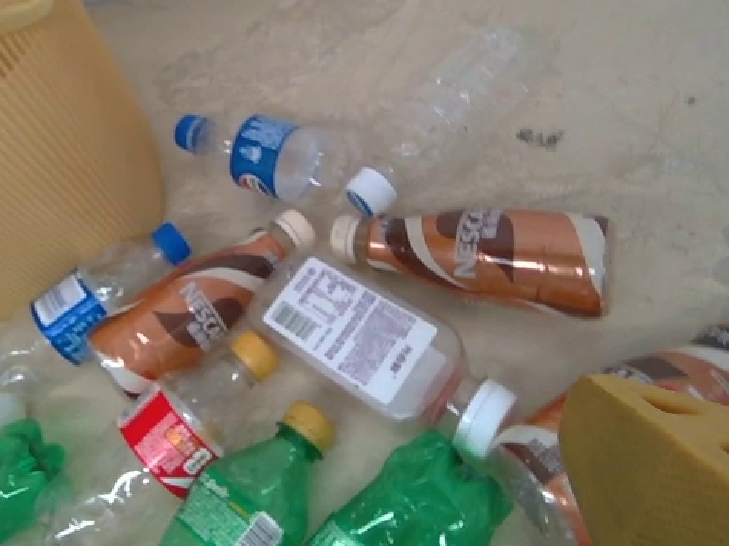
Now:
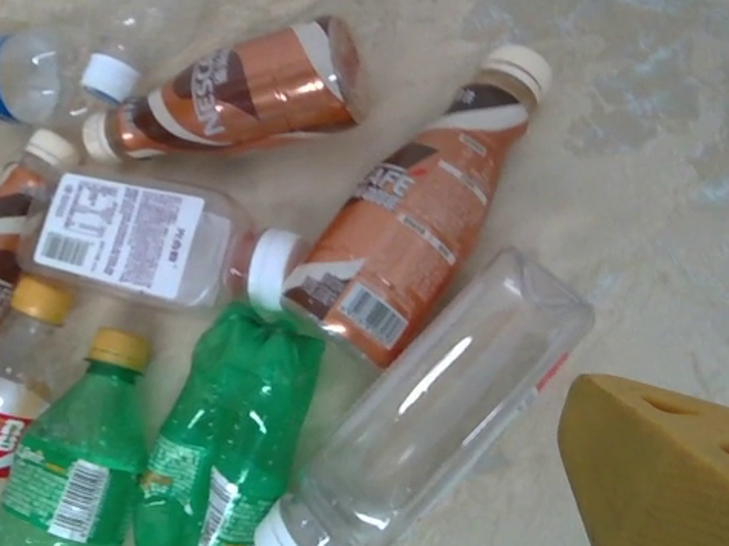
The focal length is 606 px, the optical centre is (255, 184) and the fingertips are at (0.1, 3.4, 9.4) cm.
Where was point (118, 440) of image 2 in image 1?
[293, 509]
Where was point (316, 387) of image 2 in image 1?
[490, 541]
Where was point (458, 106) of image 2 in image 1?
[709, 341]
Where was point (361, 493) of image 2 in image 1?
out of view
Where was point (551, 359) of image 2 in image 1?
out of view
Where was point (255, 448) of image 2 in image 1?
out of view
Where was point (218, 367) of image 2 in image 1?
[418, 485]
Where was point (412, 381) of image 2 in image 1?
out of view
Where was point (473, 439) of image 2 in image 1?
out of view
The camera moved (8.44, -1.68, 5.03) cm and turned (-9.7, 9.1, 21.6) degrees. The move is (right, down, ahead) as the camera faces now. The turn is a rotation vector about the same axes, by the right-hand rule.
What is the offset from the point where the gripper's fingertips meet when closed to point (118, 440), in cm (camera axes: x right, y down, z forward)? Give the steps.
Match in image 1: (293, 509)
Lens distortion: small
Without the rotation = (293, 509) rotated by (9.7, -9.1, -21.6) degrees = (289, 370)
Disparity in x = 289 - 118 = 171 px
Pixels from centre = 289 - 255 = 34 px
Depth = (focal length * move right - pixels from centre * move ahead) / disparity = (606 * 8.44 - 34 * 5.03) / 171 = (5114.64 - 171.02) / 171 = 4943.62 / 171 = 28.9 cm
Right of the camera = (x - centre x) * depth / focal length = (118 - 255) * 28.9 / 606 = -6.5 cm
Down from the camera = (y - centre y) * depth / focal length = (440 - 184) * 28.9 / 606 = 12.2 cm
Offset = (right, down, depth) - fingertips = (-6.5, 12.2, 28.9) - (0.1, 3.4, 9.4) = (-6.6, 8.8, 19.5) cm
Between the fingers? no
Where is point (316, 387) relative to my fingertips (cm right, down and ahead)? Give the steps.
Match in image 1: (490, 541)
Lens distortion: small
Without the rotation = (490, 541) rotated by (9.7, -9.1, -21.6) degrees = (457, 322)
Disparity in x = 457 - 316 = 141 px
Pixels from centre = 457 - 255 = 202 px
Depth = (focal length * move right - pixels from centre * move ahead) / disparity = (606 * 8.44 - 202 * 5.03) / 141 = (5114.64 - 1016.06) / 141 = 4098.58 / 141 = 29.1 cm
Right of the camera = (x - centre x) * depth / focal length = (316 - 255) * 29.1 / 606 = 2.9 cm
Down from the camera = (y - centre y) * depth / focal length = (387 - 184) * 29.1 / 606 = 9.7 cm
Offset = (right, down, depth) - fingertips = (2.9, 9.7, 29.1) - (0.1, 3.4, 9.4) = (2.8, 6.3, 19.7) cm
Between the fingers? no
